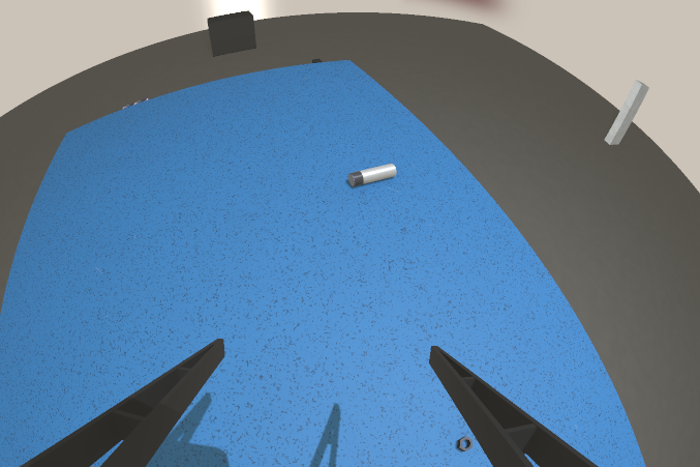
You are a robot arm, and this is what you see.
I'd like to know the vertical offset, gripper frame, from my fingers' line to the nut near x=468, y=443. Measure in inches. Return JSON. Count up as positive.
Answer:
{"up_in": -3.9}
Along the direction of approach, how far does the battery near x=371, y=174 lie ahead of the tips? Measure in inches. Return JSON.
Answer:
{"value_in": 8.3}
What is the lateral distance, with direction, from the gripper tips to the nut near x=468, y=443? Measure in inches. Return JSON. Count right as positive.
Answer:
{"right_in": 3.8}
Please report the left/right offset of the battery near x=371, y=174 from the gripper. Measure in inches. Return JSON. Use signs: + is right.
Answer:
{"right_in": 1.7}
How much approach distance remains between the fingertips and the nut near x=468, y=443? Measure in inches. Return JSON.
Answer:
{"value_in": 2.1}
lateral/vertical alignment correction for the surface at x=24, y=434
Measure in inches. Return JSON. Use signs: + is right and up.
Answer:
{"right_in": -10.5, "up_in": -4.9}
